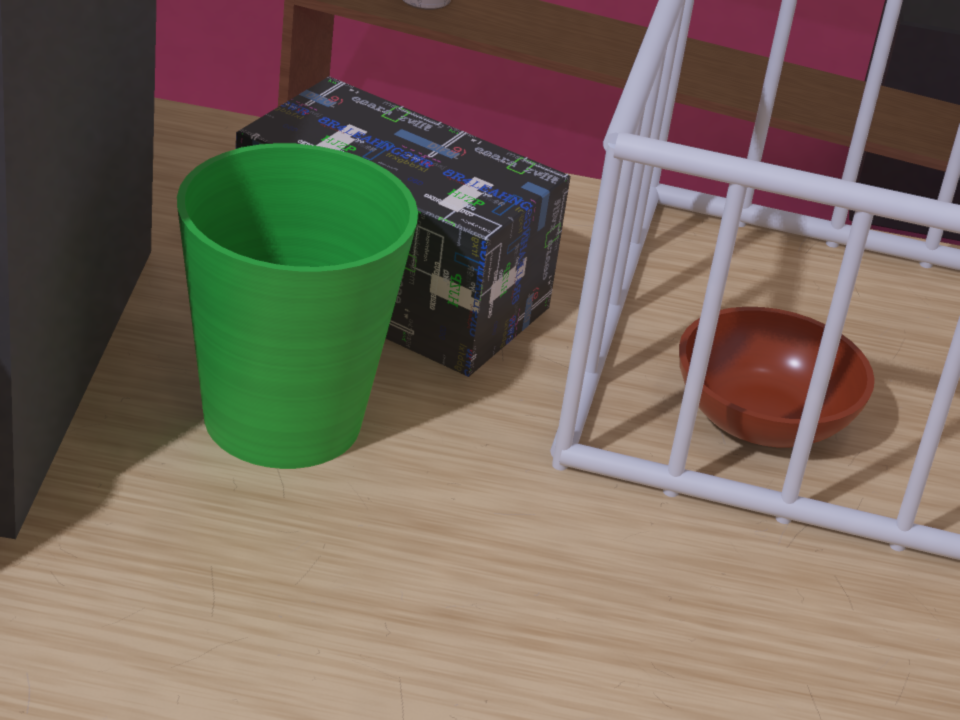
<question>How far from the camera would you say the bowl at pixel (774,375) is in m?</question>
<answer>0.868 metres</answer>
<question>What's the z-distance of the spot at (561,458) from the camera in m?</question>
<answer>0.801 metres</answer>
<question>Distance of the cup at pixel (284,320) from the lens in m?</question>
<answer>0.734 metres</answer>
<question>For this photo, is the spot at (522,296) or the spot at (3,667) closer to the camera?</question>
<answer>the spot at (3,667)</answer>
